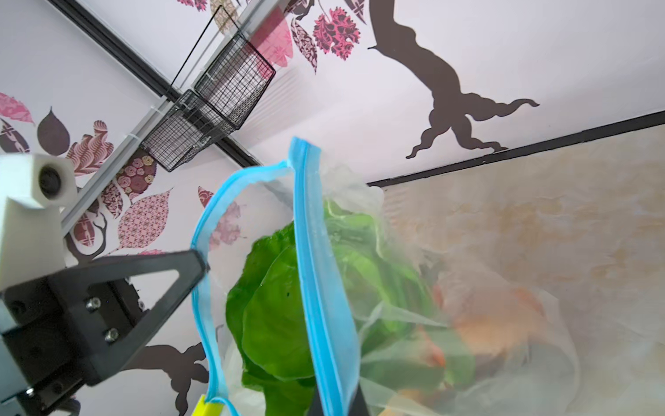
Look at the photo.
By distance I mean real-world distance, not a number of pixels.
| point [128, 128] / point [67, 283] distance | 68.6 centimetres |
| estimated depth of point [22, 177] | 17.6 centimetres |
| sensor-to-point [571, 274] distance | 34.2 centimetres |
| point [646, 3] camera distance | 33.9 centimetres |
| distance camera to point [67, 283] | 17.4 centimetres |
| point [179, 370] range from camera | 74.2 centimetres |
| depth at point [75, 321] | 17.4 centimetres |
